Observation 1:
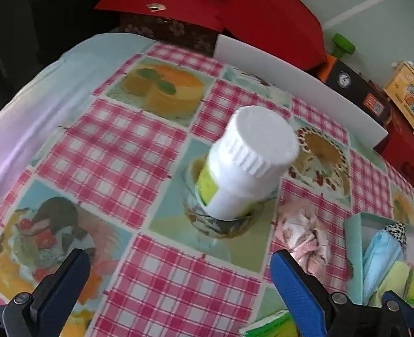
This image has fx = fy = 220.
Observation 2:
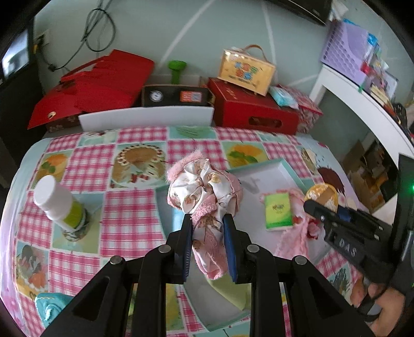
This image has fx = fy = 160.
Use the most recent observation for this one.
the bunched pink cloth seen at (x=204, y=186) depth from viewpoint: 124 mm
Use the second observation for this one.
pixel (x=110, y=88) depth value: 314 mm
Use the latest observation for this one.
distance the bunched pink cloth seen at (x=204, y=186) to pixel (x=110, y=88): 397 mm
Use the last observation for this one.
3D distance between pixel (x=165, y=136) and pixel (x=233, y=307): 369 mm
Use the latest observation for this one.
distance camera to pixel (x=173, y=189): 124 mm
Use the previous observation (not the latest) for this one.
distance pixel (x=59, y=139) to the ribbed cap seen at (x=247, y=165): 197 mm
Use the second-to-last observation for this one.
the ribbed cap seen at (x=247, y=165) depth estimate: 139 mm
